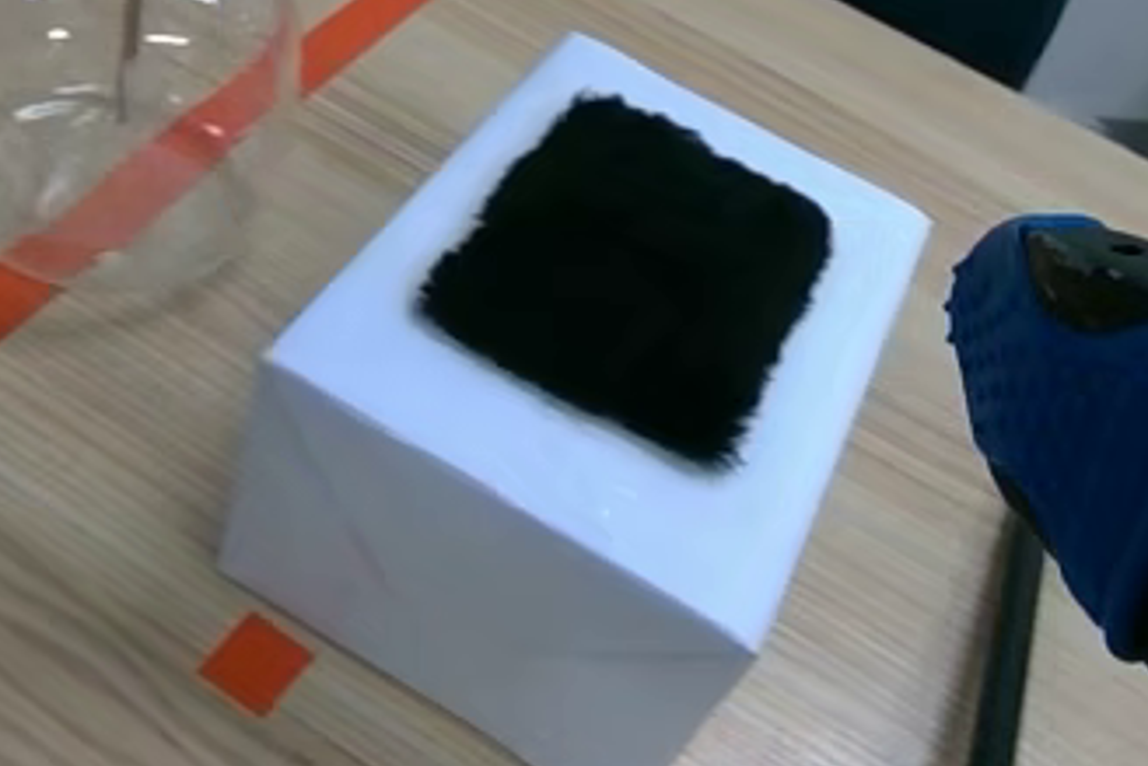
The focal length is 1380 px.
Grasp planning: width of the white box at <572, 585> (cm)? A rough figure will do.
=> Approximately 11 cm.
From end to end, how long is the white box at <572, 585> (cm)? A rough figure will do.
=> Estimated 16 cm.
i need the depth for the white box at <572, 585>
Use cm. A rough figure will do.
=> 26 cm, roughly.
